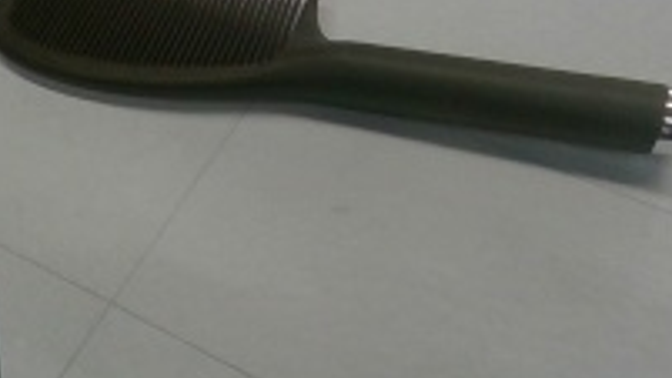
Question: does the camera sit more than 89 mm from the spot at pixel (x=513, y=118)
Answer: yes

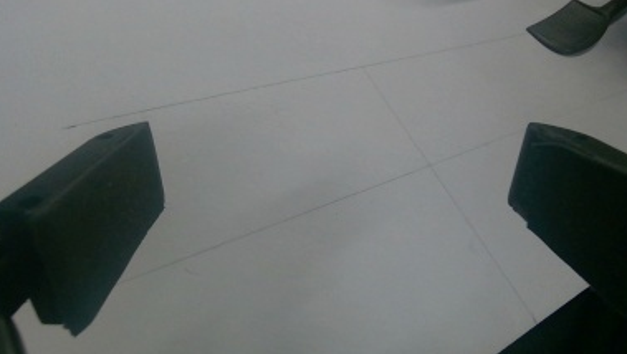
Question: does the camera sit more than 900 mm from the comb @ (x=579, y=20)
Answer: no

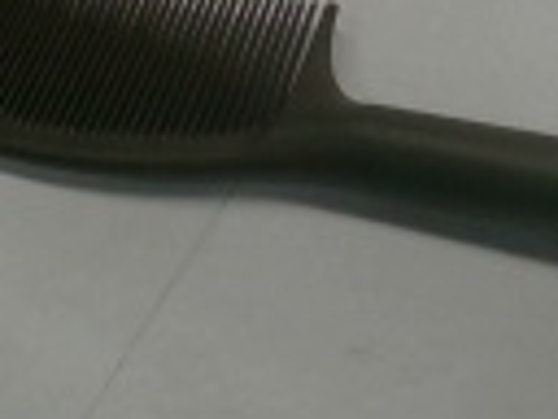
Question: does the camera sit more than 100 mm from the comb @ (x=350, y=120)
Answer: yes

